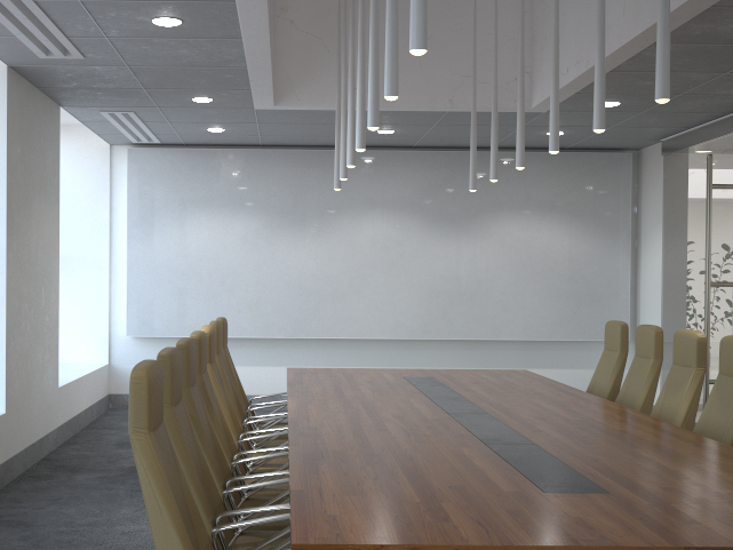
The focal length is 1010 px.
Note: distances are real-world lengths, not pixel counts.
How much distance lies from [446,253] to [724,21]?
6649 millimetres

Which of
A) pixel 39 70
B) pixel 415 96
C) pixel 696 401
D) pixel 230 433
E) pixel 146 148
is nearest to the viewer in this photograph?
pixel 230 433

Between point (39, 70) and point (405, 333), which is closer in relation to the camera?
point (39, 70)

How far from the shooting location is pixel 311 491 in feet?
13.2

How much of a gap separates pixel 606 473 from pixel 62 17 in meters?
4.65

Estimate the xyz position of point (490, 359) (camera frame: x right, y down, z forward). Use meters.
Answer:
(1.64, 1.13, 13.64)

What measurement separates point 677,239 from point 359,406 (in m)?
6.79

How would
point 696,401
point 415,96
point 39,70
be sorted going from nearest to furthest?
point 696,401 → point 39,70 → point 415,96

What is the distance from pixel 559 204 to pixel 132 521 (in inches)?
320

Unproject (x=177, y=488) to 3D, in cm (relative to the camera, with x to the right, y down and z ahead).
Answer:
(-76, 87, 405)

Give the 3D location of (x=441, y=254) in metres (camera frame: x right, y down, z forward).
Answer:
(0.98, -0.27, 13.39)

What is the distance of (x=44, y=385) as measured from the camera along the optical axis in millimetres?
9605

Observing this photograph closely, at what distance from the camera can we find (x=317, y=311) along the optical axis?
522 inches

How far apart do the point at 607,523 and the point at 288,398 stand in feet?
12.5

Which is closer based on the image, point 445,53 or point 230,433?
point 230,433

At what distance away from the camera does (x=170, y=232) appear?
13.1 metres

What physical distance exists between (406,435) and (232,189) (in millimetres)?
8112

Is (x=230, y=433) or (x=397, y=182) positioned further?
(x=397, y=182)

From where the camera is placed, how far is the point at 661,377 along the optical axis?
1275 cm

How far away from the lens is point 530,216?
531 inches

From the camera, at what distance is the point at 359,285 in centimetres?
1330

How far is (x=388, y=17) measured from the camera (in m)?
4.99

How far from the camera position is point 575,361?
13736mm
